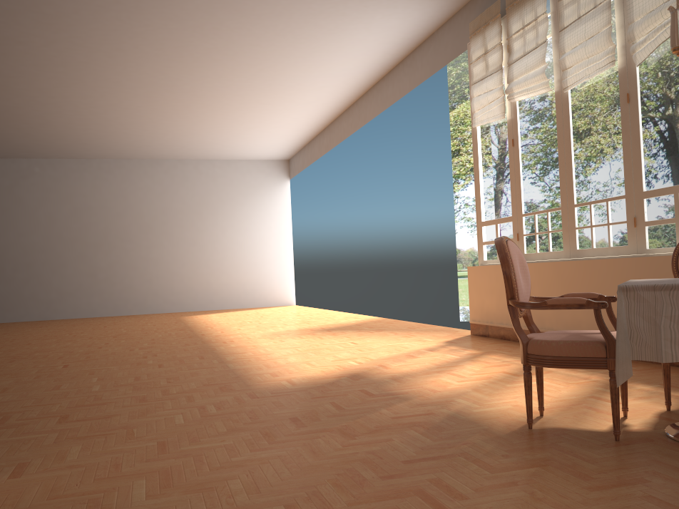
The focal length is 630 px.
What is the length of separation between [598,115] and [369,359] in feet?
9.51

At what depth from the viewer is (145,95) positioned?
1080 cm

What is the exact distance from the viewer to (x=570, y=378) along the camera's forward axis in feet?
14.0

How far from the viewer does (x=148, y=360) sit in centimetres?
637

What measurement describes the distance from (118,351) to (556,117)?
544cm

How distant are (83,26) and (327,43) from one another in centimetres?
318

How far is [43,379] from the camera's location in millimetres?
5350

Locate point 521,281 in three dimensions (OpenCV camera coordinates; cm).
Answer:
(90, 13, 313)

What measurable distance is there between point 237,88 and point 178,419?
26.6 ft

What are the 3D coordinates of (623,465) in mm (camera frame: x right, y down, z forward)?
(1073, 801, 2399)

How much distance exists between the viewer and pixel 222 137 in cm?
1425

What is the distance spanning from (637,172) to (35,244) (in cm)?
1433

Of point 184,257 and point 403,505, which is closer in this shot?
point 403,505

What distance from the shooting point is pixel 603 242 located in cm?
547

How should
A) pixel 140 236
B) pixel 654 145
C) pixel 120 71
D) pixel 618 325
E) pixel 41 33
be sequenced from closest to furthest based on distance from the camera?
pixel 618 325, pixel 654 145, pixel 41 33, pixel 120 71, pixel 140 236

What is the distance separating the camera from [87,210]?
15.8m

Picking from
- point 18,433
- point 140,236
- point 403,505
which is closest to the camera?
point 403,505

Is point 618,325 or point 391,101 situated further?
point 391,101

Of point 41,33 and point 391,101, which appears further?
point 391,101

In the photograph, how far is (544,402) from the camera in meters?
3.57

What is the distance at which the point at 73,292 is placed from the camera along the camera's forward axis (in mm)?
15660

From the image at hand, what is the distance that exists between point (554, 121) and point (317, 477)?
4723 millimetres

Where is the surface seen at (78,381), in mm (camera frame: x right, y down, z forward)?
(-2145, 1045, 5141)
